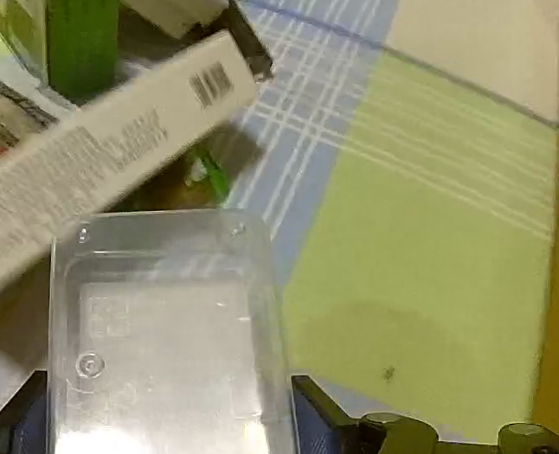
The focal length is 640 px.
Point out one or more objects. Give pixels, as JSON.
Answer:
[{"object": "clear plastic box", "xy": [168, 377]}]

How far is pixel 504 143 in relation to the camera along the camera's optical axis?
0.284 m

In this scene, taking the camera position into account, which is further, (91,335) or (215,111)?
(215,111)

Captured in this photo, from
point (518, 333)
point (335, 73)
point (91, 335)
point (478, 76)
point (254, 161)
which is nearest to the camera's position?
point (91, 335)

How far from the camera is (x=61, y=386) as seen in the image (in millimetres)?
123

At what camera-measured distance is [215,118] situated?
0.667 ft

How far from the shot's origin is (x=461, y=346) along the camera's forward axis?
0.707 ft

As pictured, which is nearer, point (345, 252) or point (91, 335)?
point (91, 335)

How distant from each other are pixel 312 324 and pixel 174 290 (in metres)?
0.076

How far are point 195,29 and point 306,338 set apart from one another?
0.149 m

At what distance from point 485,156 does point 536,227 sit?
0.039 m

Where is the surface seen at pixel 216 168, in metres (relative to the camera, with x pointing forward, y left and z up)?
(0.215, 0.021, 0.020)

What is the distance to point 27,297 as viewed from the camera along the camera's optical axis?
19.0cm

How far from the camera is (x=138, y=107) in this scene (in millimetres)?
185

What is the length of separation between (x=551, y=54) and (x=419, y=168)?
5.70 inches

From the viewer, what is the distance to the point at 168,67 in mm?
197

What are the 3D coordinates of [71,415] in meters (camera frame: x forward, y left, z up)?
(0.119, 0.040, -0.038)

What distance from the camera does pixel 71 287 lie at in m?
0.140
